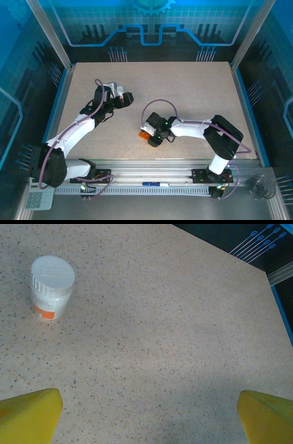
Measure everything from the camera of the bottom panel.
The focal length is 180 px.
* **object width the bottle at pixel 51,285:** 4.3 cm
